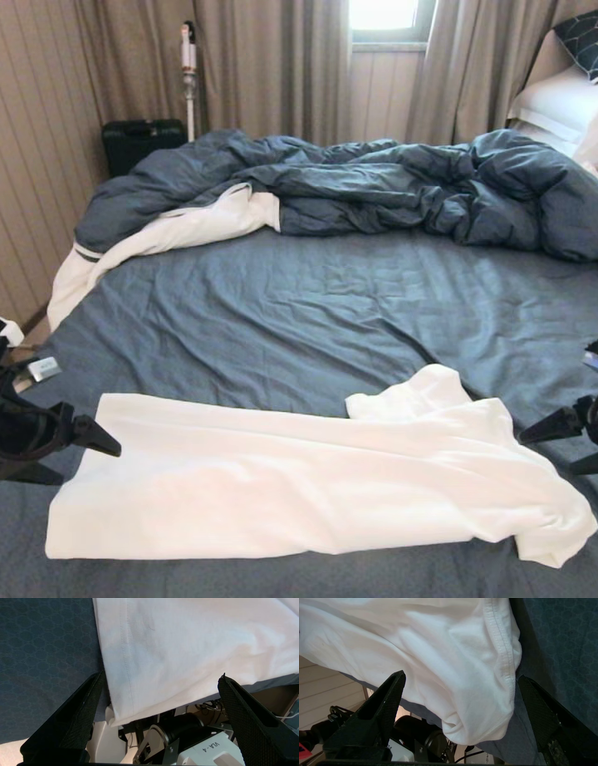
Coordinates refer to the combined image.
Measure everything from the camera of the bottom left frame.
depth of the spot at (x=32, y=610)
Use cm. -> 10.9 centimeters.
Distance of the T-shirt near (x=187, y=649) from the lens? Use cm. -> 15.9 centimeters.
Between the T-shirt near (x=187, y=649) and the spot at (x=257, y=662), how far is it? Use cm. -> 18.1 centimeters.
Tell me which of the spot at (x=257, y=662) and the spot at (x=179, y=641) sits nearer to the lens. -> The spot at (x=179, y=641).
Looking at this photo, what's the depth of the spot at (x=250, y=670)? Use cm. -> 26.9 centimeters.
